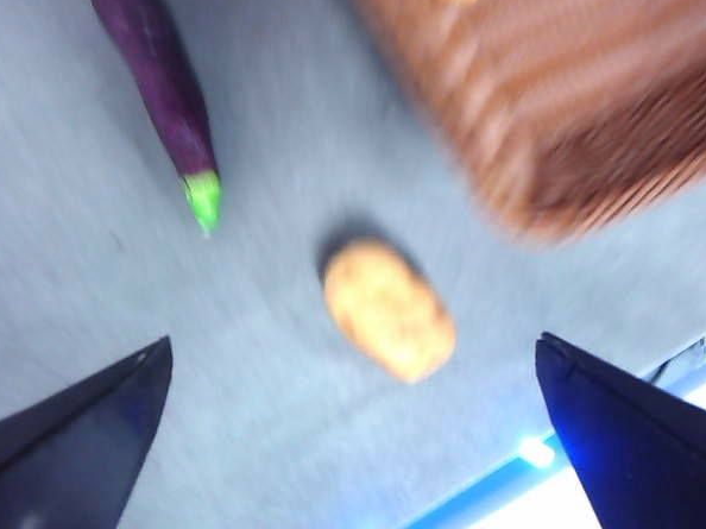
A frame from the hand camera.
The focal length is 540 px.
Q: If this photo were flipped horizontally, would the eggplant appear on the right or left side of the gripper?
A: right
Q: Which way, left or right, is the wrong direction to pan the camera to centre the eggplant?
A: right
